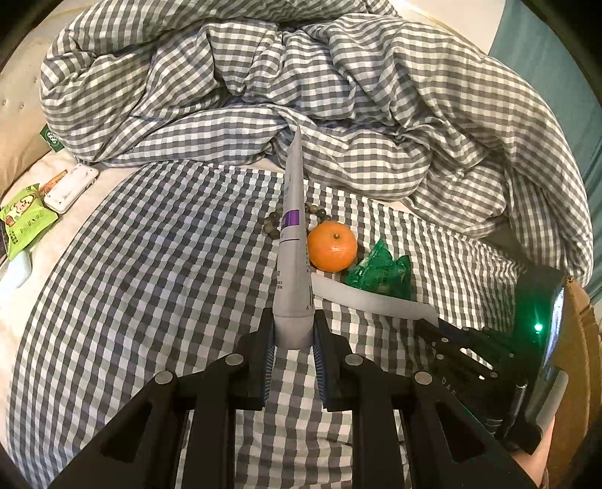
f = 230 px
What's the distance to the crumpled checked duvet at column 301, row 94 from the camera position (centimetres)? 27.4 centimetres
Can you measure the white container at column 373, row 299 to the mandarin at column 332, row 246 (centimetres)? 6.9 centimetres
Camera-wise, the packet at column 382, row 273 or point column 321, row 133, which is closer? the packet at column 382, row 273
